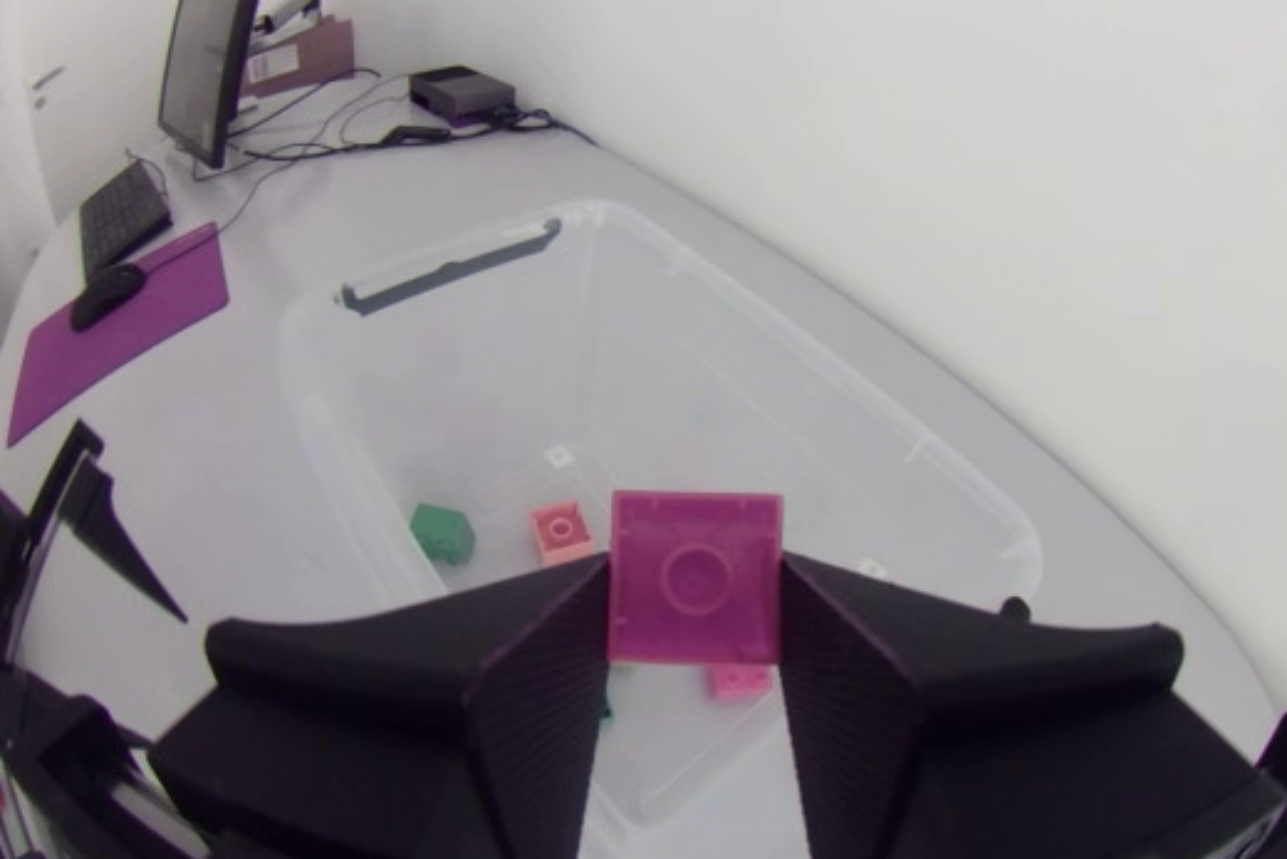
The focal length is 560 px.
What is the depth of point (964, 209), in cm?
46.8
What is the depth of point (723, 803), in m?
0.250
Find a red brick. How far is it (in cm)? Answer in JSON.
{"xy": [694, 575], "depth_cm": 9.5}
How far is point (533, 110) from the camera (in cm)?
81.7
